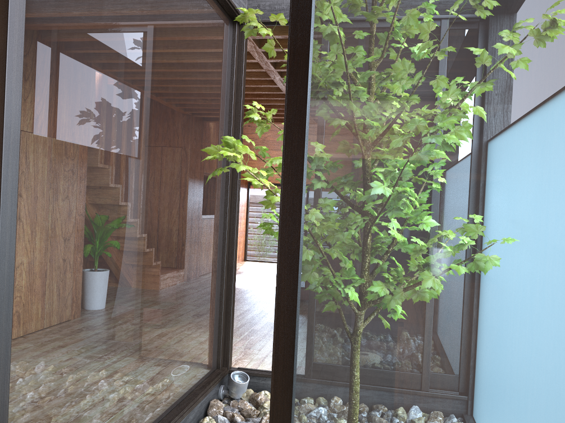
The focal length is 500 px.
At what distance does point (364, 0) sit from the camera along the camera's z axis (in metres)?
1.07

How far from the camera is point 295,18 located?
3.53 ft

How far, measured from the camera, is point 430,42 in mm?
1038

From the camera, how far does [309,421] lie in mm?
1086

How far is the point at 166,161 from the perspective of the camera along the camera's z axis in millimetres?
2358

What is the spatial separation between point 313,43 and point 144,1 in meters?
1.28

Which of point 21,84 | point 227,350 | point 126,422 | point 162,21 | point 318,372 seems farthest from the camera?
point 227,350

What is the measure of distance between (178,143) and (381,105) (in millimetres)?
1598

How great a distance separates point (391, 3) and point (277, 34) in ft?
8.54

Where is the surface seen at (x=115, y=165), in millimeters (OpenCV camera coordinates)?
(-638, -175, 1924)

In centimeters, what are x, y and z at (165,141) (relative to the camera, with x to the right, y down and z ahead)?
(-54, -33, 234)

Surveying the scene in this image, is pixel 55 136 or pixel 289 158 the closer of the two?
pixel 289 158

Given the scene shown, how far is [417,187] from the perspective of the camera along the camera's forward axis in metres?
1.04

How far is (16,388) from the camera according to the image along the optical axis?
145cm

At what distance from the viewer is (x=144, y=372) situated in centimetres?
224

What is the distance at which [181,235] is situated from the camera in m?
2.57

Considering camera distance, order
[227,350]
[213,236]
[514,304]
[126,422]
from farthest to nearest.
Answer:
[227,350] > [213,236] > [126,422] > [514,304]

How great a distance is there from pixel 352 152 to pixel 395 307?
34cm

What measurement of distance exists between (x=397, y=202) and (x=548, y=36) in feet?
1.46

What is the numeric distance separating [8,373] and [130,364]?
2.68ft

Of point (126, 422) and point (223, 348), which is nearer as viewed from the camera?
point (126, 422)

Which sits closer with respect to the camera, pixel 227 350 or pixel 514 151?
pixel 514 151

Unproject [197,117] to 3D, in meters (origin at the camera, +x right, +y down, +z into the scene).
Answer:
(-0.46, -0.51, 2.71)
